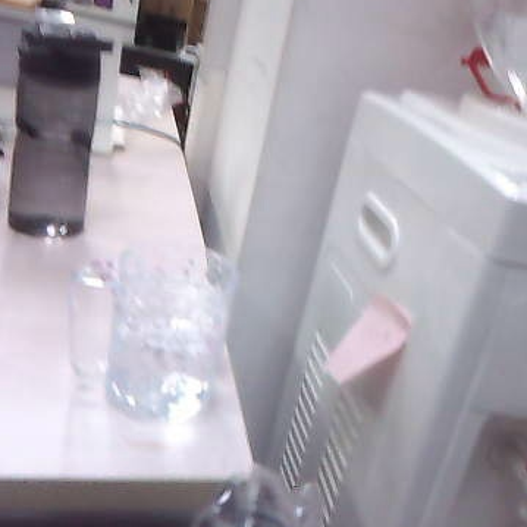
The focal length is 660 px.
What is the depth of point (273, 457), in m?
0.75
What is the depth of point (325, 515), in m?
0.59
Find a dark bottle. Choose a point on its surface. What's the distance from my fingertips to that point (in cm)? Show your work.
Where the fingertips would meet: at (240, 504), depth ≈ 9.5 cm
Dark bottle: at (60, 55), depth ≈ 58.4 cm
Forward = object depth − fingertip depth = 58.4 − 9.5 = 48.9 cm
Right of the fingertips ≈ -20.5 cm
Down from the fingertips ≈ -19.7 cm
Distance = √(forward² + right² + down²) = √(48.9² + (-20.5)² + (-19.7)²) = 56.6 cm
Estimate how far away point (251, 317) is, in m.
0.72
